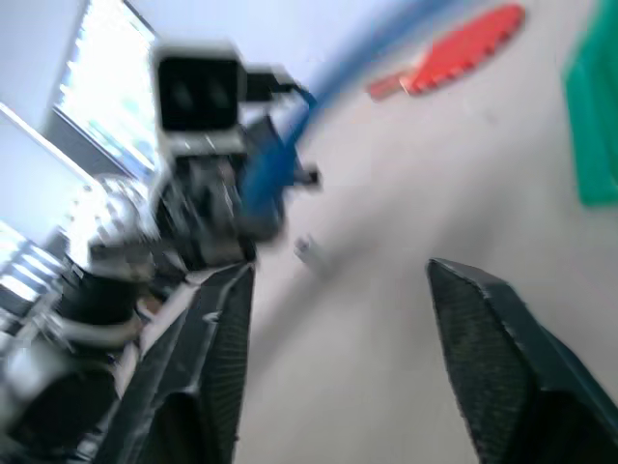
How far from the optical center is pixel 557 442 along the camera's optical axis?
60mm

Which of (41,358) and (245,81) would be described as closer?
(245,81)

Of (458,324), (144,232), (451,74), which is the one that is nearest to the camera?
(458,324)

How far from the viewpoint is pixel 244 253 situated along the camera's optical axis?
0.666 feet

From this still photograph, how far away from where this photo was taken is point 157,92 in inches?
7.65

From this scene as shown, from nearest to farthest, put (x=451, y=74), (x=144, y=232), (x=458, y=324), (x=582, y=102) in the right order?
(x=458, y=324), (x=582, y=102), (x=144, y=232), (x=451, y=74)

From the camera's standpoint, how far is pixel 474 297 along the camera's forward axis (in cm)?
7.6

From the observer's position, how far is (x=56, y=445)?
30.2 cm

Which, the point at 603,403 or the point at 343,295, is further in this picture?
the point at 343,295

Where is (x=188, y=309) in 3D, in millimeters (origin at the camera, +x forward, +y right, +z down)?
(72, -22, 15)

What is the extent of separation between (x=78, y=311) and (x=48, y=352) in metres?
0.041

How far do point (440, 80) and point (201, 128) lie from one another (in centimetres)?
36.4

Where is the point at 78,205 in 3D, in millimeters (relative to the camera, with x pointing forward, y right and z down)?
(302, -180, -21)

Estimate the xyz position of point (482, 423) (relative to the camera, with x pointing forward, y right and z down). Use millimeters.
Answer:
(73, 34, 37)

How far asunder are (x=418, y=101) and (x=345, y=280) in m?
0.285

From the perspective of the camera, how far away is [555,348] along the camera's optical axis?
0.062 m

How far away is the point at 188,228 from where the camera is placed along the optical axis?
0.613 feet

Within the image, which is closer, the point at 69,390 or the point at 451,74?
the point at 69,390

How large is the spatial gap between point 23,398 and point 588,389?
0.354 metres

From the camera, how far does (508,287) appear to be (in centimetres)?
7.5

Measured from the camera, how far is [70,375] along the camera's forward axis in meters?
0.297

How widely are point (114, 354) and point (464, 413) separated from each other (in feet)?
1.057

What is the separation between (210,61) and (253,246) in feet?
0.316
